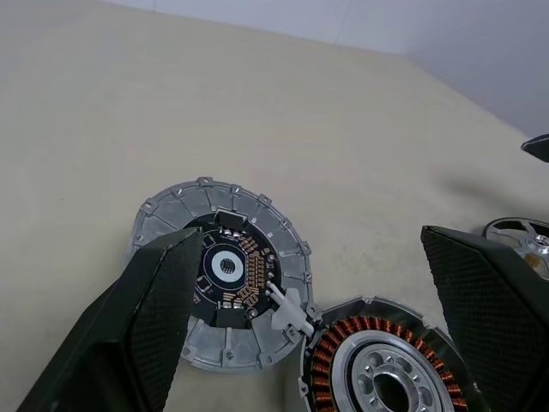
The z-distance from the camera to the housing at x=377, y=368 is 14.8 cm.
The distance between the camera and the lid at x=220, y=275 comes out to 15.3 cm.
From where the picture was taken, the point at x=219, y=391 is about 14.1 cm away.
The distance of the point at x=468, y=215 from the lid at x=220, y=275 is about 25.5 cm.
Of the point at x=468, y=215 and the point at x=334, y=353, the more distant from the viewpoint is the point at x=468, y=215.
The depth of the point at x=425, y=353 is 15.9 cm.
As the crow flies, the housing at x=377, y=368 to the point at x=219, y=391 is 6.9 cm.
